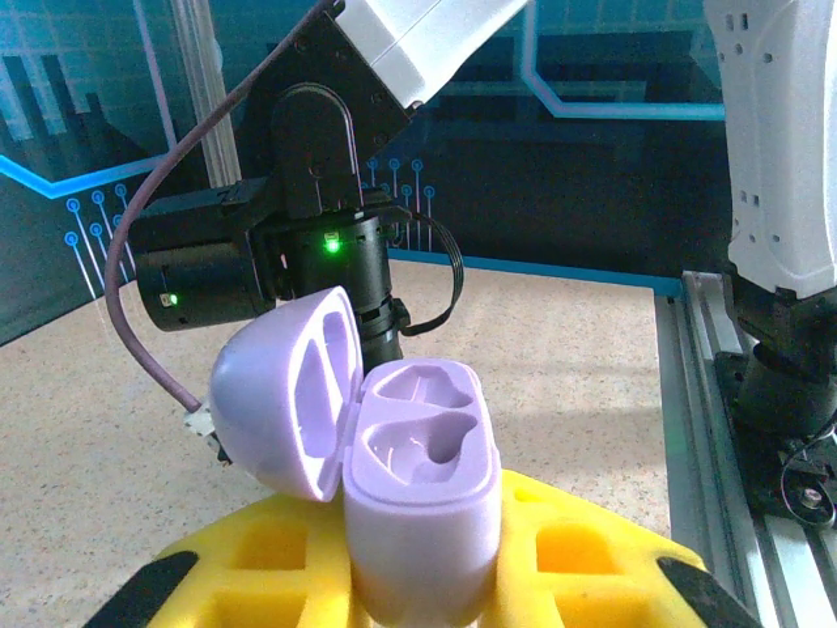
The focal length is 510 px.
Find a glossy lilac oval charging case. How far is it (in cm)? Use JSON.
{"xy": [406, 435], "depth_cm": 7.2}
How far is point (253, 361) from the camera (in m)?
0.061
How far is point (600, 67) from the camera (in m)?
0.617
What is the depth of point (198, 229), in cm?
25.2
